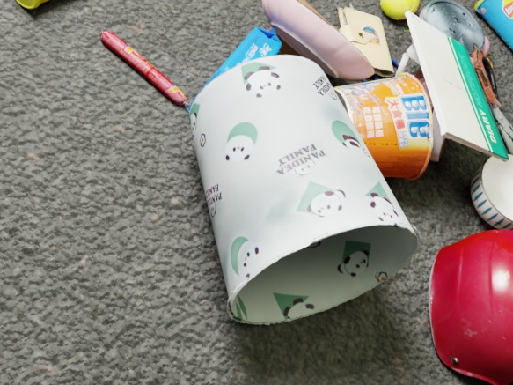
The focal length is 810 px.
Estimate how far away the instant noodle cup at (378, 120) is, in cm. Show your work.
Opposite edges: (406, 74), (406, 179)
Actual size ≈ 14.5 cm
Size in pixels = 179 - 74 = 105 px
Distance from the camera = focal length * actual size / size in pixels = 810 * 14.5 / 105 = 111.9 cm
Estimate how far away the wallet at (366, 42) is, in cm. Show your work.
Opposite edges: (337, 8), (394, 71)
Actual size ≈ 13.2 cm
Size in pixels = sqrt((394 - 337)^2 + (71 - 8)^2) = 85 px
Distance from the camera = focal length * actual size / size in pixels = 810 * 13.2 / 85 = 125.8 cm
